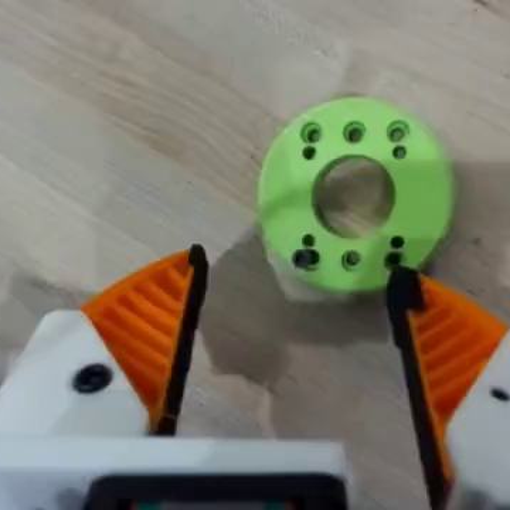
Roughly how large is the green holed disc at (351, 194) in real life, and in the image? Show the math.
True span ~ 8.7 cm
Edges: (258, 194), (452, 194)
Apparent span = 452 - 258 = 194 px
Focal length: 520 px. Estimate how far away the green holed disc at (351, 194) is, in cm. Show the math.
Depth = focal length * true span / apparent span = 520 * 8.7 / 194 = 23.3 cm
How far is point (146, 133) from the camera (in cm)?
26.5
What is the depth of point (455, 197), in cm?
24.4
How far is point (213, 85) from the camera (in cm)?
25.7
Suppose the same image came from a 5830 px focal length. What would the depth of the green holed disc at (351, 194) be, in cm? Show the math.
Depth = focal length * true span / apparent span = 5830 * 8.7 / 194 = 261.4 cm
